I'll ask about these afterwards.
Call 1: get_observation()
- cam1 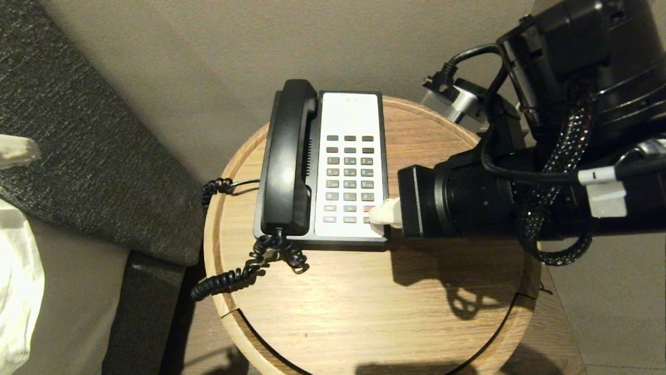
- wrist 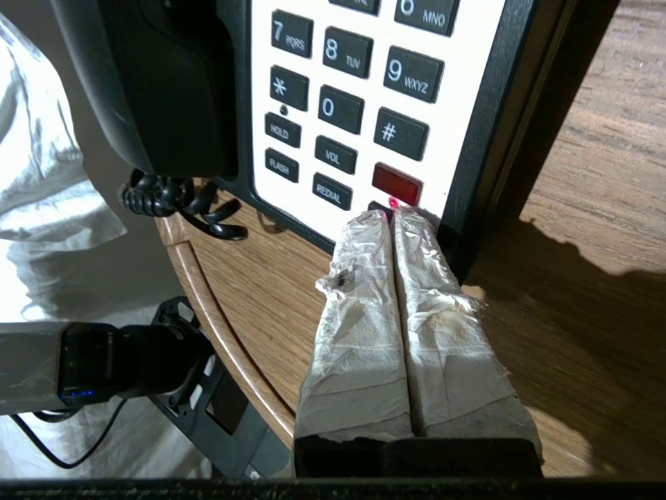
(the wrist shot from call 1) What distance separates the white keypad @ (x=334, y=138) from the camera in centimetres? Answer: About 13.5 cm from the camera.
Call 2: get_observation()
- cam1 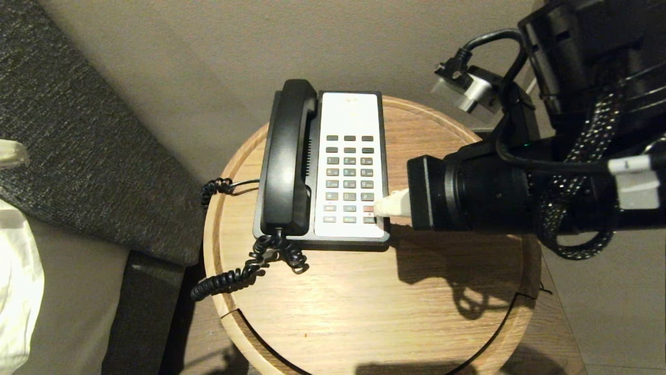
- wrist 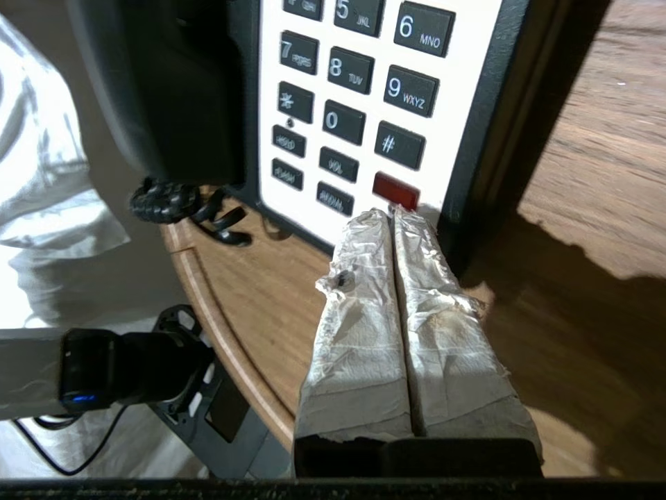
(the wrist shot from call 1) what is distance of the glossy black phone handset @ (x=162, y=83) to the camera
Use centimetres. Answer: The glossy black phone handset @ (x=162, y=83) sits about 14.4 cm away.
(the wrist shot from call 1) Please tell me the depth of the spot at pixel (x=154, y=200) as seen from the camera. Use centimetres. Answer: Close to 20.3 cm.
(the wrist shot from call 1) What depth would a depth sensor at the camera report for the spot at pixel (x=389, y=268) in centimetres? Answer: About 10.1 cm from the camera.
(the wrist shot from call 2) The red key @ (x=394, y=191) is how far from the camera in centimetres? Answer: 13.4 cm.
